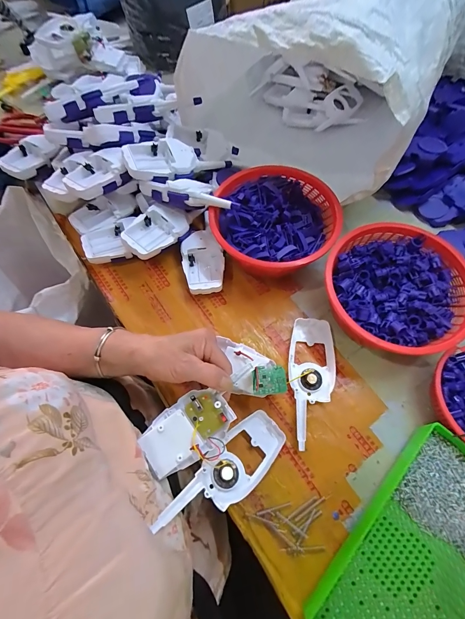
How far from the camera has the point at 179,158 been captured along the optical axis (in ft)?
1.455

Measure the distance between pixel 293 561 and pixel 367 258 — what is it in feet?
1.250

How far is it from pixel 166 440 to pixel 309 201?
39.7 centimetres

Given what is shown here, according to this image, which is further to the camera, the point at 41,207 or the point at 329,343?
the point at 41,207

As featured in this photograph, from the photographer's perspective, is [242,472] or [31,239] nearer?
[242,472]

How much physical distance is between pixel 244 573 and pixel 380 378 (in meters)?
0.318

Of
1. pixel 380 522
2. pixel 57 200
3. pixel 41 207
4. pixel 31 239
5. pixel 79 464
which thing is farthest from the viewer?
pixel 31 239

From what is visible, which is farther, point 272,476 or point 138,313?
point 138,313

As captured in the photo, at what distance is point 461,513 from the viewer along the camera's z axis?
0.306 metres

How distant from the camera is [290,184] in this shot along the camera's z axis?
0.458 m

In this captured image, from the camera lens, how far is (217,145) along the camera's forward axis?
0.517 meters

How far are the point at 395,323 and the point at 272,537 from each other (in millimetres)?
285

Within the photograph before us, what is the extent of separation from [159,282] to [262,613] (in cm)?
47.4

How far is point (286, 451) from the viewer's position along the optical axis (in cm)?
35.3

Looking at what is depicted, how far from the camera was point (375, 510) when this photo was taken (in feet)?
0.989

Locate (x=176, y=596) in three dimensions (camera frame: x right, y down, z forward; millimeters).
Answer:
(-45, 234, 234)

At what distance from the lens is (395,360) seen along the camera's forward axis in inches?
15.83

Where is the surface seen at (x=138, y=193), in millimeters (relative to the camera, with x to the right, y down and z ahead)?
(-152, -188, 479)

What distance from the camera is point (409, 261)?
1.288 feet

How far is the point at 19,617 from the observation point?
15.2 cm

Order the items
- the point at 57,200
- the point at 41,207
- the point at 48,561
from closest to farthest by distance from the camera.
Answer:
the point at 48,561, the point at 57,200, the point at 41,207

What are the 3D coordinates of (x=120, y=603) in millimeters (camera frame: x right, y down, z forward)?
(-70, 182, 178)

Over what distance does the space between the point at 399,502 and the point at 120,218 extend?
533mm
